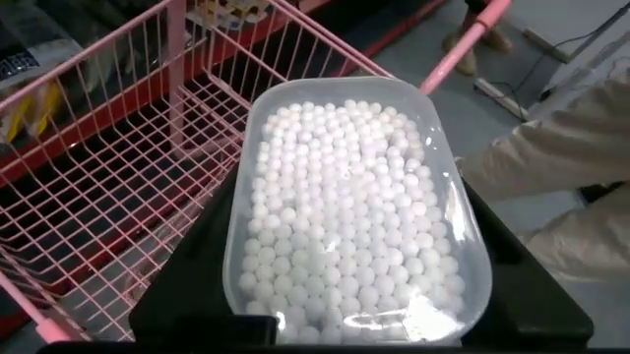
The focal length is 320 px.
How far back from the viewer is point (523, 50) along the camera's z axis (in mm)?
1890

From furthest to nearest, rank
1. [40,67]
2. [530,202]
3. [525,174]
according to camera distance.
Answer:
[530,202] > [525,174] > [40,67]

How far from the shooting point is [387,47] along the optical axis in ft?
5.343

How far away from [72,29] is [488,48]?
76.97 inches

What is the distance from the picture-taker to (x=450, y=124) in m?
1.489

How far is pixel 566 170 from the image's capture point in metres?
0.690

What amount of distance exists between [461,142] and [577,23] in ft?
4.914

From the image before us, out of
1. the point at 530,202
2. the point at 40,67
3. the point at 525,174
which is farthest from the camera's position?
the point at 530,202

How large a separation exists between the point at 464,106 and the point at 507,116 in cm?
24.8

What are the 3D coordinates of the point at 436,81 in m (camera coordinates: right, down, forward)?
(0.138, -0.107, 0.357)

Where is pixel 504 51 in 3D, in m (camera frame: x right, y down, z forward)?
(1.104, -0.719, 1.835)

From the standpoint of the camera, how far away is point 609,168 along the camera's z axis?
62.0 centimetres

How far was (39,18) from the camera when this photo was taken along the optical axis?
0.599m

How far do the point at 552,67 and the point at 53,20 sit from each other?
2310mm

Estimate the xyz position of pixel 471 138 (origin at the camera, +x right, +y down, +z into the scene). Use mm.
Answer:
(742, -181, 1499)

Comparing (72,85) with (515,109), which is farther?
(515,109)

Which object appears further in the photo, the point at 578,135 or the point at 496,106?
the point at 496,106

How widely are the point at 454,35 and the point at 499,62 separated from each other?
14.61 inches

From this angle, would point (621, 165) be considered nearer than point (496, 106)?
Yes

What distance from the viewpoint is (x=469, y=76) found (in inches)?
64.86

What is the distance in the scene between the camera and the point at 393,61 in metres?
1.599

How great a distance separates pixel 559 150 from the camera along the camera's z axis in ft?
2.253

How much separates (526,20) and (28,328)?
2766mm
